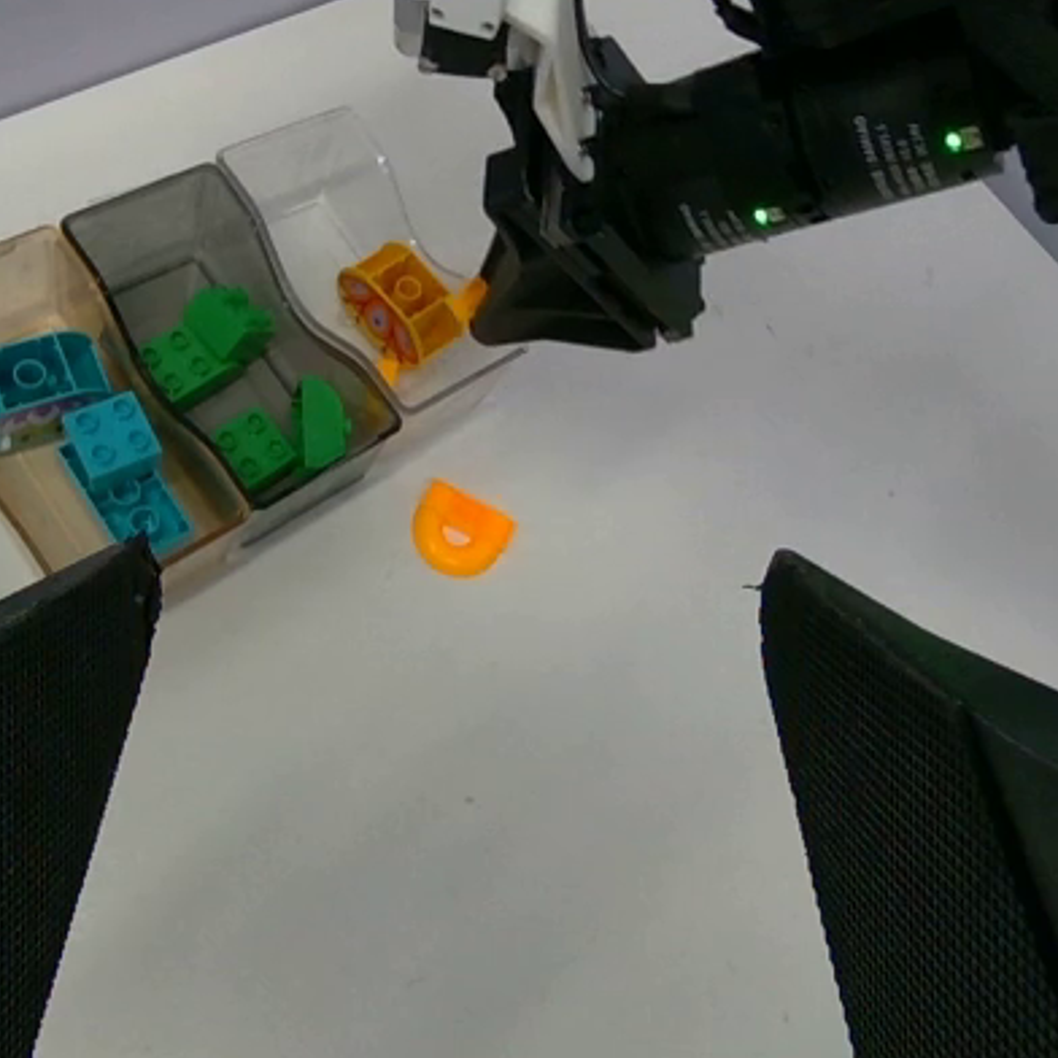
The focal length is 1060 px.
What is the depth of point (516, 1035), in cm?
44.4
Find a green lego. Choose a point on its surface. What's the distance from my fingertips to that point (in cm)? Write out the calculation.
Where the fingertips would meet: at (450, 566), depth ≈ 14.9 cm
Green lego: at (319, 414), depth ≈ 49.8 cm
Forward = object depth - fingertip depth = 49.8 - 14.9 = 34.9 cm
Right of the fingertips ≈ -7.5 cm
Down from the fingertips ≈ -3.0 cm
Distance = √(forward² + right² + down²) = √(34.9² + (-7.5)² + (-3.0)²) = 35.8 cm
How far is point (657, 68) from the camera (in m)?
0.725
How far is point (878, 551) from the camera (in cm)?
61.2
